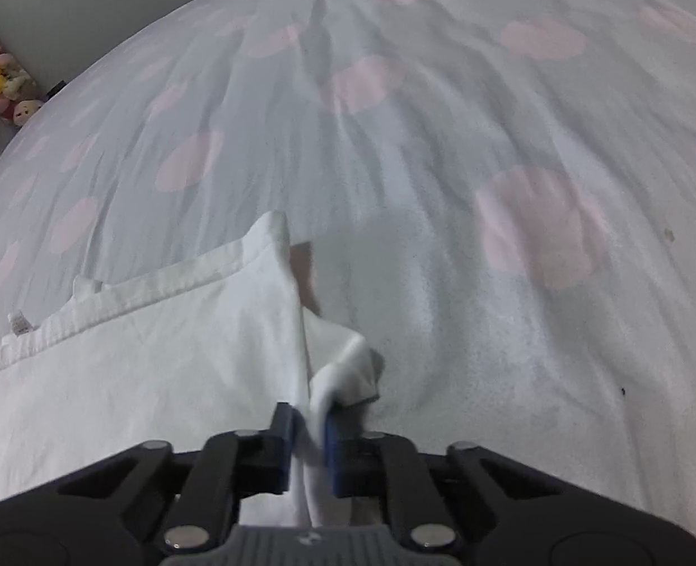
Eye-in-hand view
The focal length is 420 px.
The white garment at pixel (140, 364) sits 19 centimetres from the camera.
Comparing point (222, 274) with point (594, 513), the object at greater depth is point (222, 274).
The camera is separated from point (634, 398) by 12 centimetres.
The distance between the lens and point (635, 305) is 14 centimetres.
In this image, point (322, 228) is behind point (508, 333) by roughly 6 centimetres.
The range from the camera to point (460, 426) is 14 centimetres.
